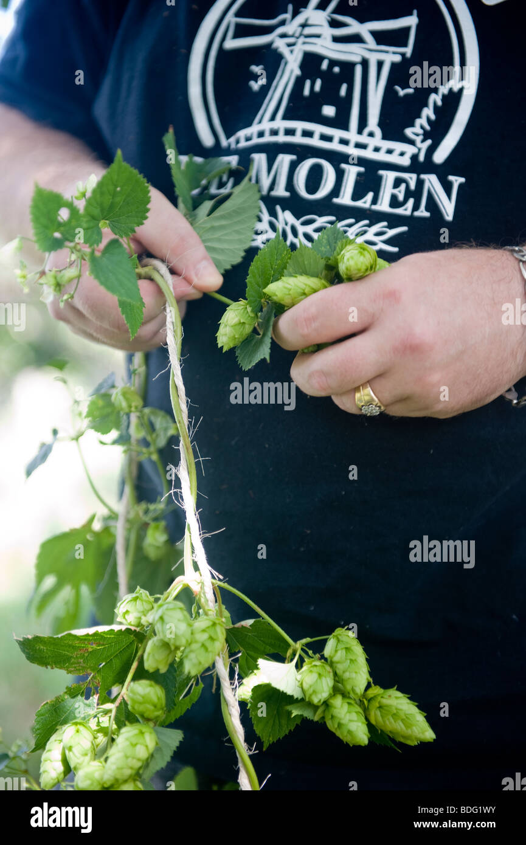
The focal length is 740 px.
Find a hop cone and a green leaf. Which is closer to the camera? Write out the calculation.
Hop cone: at (397, 716), depth: about 37.8 cm
Green leaf: at (231, 225), depth: about 52.8 cm
Depths: 37.8 < 52.8
Closer: hop cone
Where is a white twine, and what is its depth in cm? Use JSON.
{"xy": [193, 520], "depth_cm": 37.4}
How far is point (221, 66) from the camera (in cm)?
59.1
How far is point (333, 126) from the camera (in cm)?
57.9
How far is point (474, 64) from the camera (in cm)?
57.2
